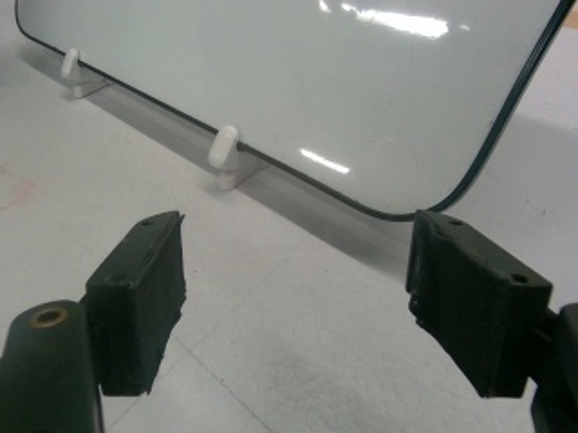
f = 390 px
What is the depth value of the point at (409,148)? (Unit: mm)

The camera is 163 millimeters from the point at (409,148).

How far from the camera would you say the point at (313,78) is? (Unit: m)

About 0.182 meters from the camera.

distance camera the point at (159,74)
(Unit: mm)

Depth: 232 millimeters.

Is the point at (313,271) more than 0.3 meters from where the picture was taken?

no

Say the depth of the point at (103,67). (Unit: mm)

Its depth is about 262 millimeters.

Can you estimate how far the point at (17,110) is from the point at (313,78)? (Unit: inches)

Roughly 9.5 inches in a straight line.

